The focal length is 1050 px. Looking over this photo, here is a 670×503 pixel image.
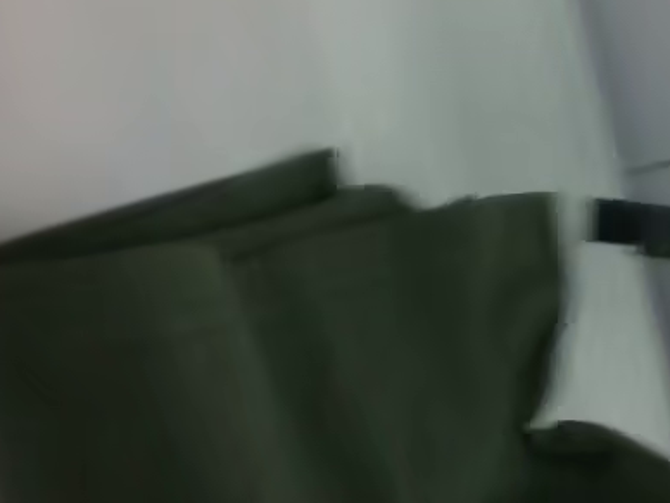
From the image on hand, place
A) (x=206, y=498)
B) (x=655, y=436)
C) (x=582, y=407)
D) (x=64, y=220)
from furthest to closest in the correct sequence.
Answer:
(x=655, y=436) > (x=582, y=407) > (x=64, y=220) > (x=206, y=498)

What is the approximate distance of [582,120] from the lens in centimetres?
71.2

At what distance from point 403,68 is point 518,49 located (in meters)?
0.172

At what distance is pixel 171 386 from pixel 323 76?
222 mm

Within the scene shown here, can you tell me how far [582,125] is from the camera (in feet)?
2.326

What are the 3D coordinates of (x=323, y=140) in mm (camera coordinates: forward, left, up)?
(404, 4, 42)

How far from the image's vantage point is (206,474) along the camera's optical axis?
21.8 centimetres

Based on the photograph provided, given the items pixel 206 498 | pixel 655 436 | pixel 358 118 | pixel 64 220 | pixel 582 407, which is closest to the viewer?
pixel 206 498

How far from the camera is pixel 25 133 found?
27.5cm

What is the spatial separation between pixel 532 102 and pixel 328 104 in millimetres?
248

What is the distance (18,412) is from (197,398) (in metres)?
0.039

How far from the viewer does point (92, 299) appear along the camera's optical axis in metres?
0.222

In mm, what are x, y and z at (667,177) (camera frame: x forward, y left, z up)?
(771, -245, 55)

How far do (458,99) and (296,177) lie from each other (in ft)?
0.596

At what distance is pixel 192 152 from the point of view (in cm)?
33.2

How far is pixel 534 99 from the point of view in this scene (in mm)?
634

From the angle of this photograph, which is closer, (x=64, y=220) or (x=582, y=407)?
(x=64, y=220)

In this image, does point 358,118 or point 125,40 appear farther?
point 358,118

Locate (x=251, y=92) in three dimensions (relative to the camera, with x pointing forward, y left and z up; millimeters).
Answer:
(370, 29, 55)

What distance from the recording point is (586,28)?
78.9cm

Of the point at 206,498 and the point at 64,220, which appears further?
the point at 64,220

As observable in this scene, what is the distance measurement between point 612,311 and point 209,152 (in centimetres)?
39.9

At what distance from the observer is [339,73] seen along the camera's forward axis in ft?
1.408
